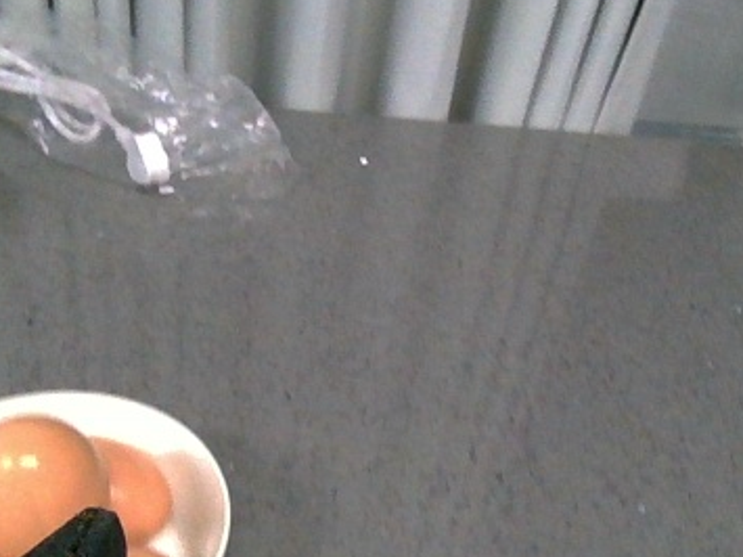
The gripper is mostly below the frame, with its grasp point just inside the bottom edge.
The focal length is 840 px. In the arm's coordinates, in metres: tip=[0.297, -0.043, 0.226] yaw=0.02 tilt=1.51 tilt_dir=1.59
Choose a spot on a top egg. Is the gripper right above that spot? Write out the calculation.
Top egg: pixel (32, 476)
Spot straight below the gripper: below the picture
Offset right in the picture ≈ -0.099 m
Offset up in the picture ≈ 0.111 m
Picture right, in the arm's axes = (cos(yaw), sin(yaw)) = (cos(0.02), sin(0.02)) = (1.000, 0.020)
Picture up, in the arm's axes = (-sin(yaw), cos(yaw)) = (-0.020, 1.000)
Move = offset right × picture right + offset up × picture up = -0.099 × (1.000, 0.020) + 0.111 × (-0.020, 1.000) = (-0.101, 0.109) m
New position = tip + move = (0.297, -0.043) + (-0.101, 0.109) = (0.196, 0.066) m
Distance to move = √((-0.101)² + 0.109²) = 0.149 m
Lined up (within 0.02 m)? 0.149 ≥ 0.02, so no
